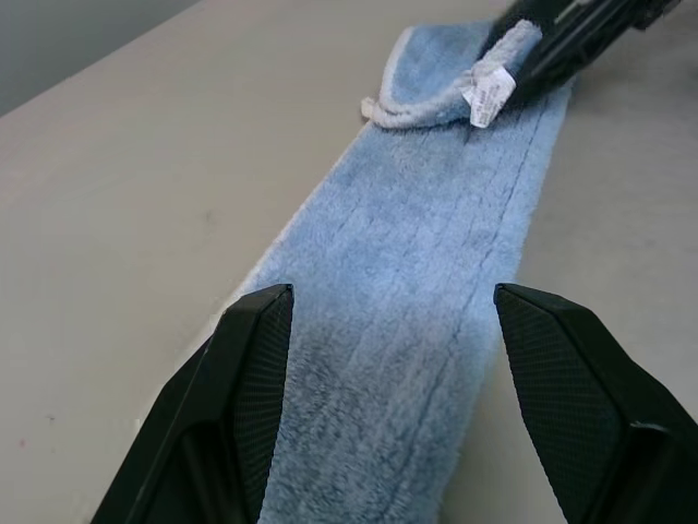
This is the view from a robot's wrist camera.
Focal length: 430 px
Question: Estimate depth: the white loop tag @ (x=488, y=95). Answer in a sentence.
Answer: Looking through the camera, the white loop tag @ (x=488, y=95) is about 0.212 meters away.

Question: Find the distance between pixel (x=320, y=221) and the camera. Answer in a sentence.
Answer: By my estimate, pixel (x=320, y=221) is 0.203 meters from the camera.

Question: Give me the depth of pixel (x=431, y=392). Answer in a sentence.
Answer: In this image, the depth of pixel (x=431, y=392) is roughly 0.134 meters.

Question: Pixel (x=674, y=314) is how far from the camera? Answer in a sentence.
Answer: From the viewpoint of this photo, pixel (x=674, y=314) is 0.153 meters away.

